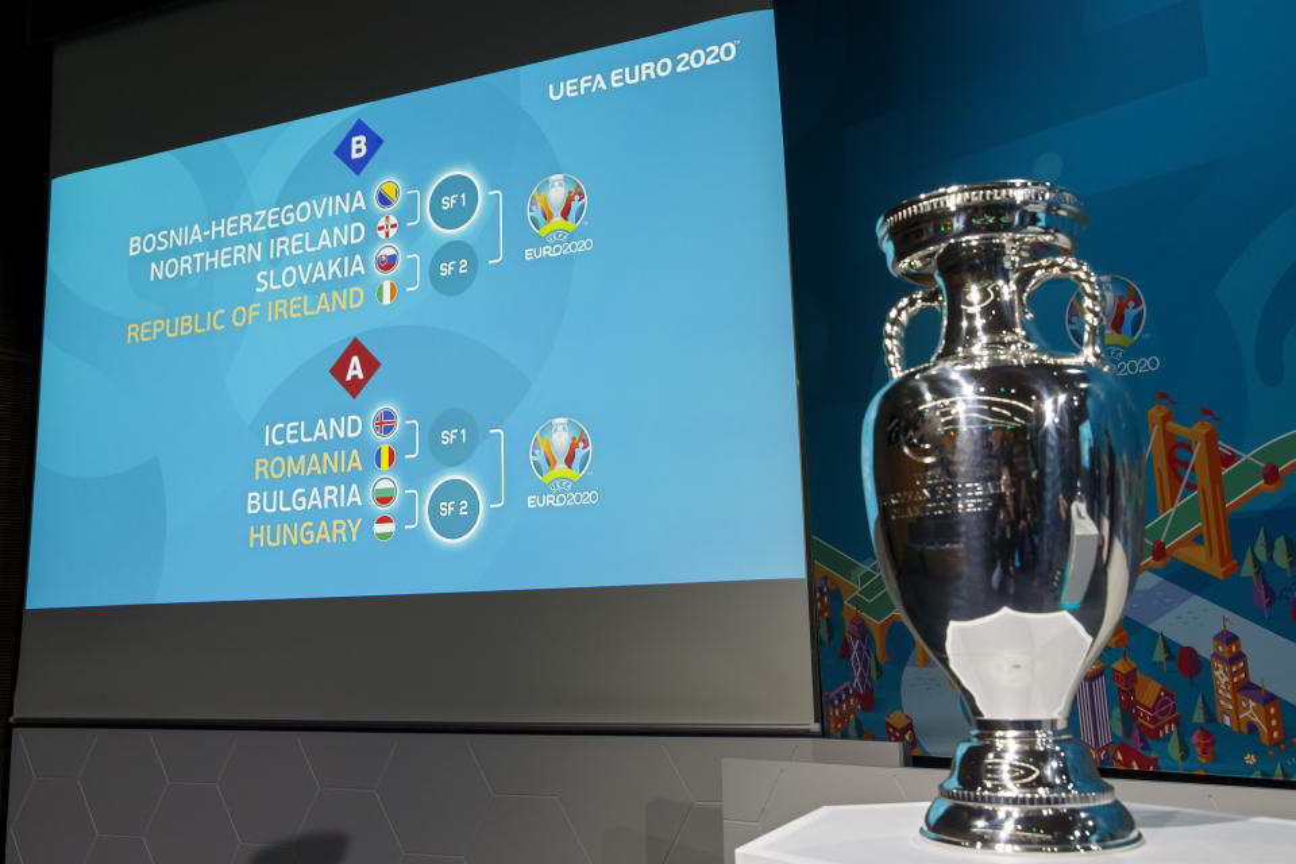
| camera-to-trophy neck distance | 1.18 meters |
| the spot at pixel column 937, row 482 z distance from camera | 1.09 meters |
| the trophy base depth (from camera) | 1.06 meters |
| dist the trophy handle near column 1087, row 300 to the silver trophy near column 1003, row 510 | 0.24 meters |
